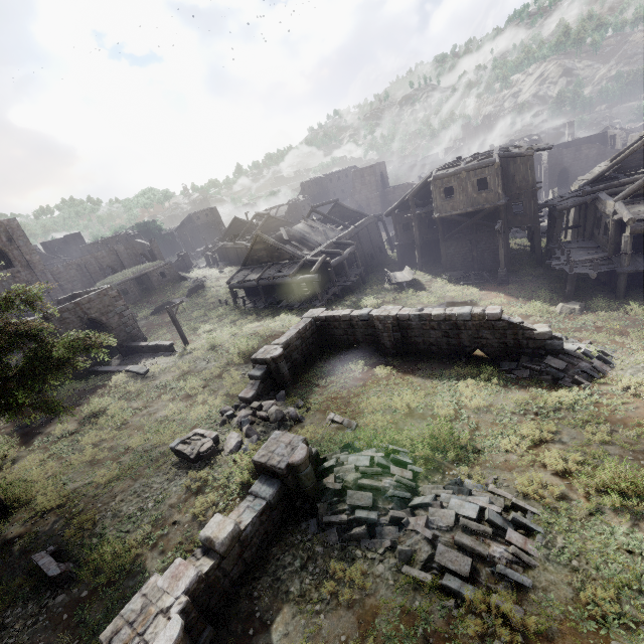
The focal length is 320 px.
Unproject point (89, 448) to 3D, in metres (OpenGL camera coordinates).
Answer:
(-10.72, -5.81, -14.82)

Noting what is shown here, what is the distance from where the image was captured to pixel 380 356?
59.0 feet

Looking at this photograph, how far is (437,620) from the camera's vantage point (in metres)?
6.40

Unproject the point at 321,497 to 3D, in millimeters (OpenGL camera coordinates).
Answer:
(-15, -5368, -9844)

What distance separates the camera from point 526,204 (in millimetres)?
25375

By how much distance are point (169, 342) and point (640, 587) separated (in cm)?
2430

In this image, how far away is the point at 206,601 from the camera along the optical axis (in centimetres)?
729

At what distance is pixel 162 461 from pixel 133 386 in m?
7.93

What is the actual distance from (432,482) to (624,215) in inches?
742

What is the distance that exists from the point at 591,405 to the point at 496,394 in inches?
116

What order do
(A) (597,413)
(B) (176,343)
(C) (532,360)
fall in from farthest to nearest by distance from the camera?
1. (B) (176,343)
2. (C) (532,360)
3. (A) (597,413)

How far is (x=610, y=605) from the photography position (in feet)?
19.1

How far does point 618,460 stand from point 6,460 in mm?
23641

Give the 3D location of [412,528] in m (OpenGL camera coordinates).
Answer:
(2.31, -5.31, -8.27)

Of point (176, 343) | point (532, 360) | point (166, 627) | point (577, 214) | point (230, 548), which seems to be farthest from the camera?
point (577, 214)

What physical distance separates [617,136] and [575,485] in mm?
63276

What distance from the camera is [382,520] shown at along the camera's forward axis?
8.78m

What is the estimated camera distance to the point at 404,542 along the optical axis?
814 centimetres

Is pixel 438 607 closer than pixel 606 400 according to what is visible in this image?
Yes

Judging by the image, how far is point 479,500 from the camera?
8.24m

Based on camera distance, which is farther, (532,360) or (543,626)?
(532,360)

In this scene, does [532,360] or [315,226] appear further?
[315,226]

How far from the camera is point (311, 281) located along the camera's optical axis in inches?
1054
